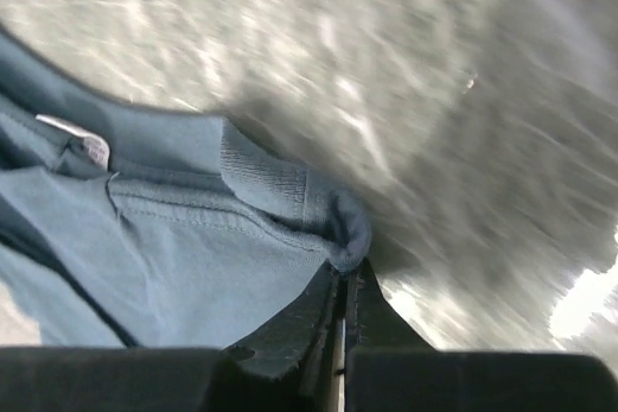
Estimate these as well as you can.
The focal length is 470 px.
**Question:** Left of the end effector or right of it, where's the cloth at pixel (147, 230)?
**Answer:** Left.

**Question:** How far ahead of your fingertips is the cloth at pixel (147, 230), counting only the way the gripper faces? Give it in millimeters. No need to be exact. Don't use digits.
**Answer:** Thirty millimetres.

